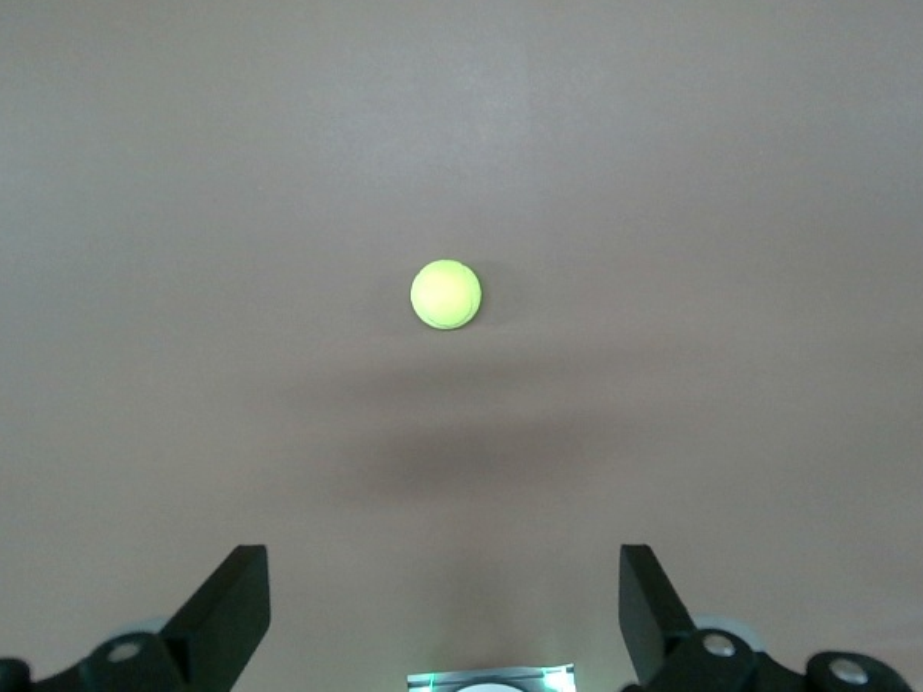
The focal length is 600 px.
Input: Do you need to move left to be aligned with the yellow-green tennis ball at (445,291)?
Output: yes
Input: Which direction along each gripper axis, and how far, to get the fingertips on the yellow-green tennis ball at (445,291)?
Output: left by 2.5 cm; up by 6.3 cm; forward by 38.5 cm
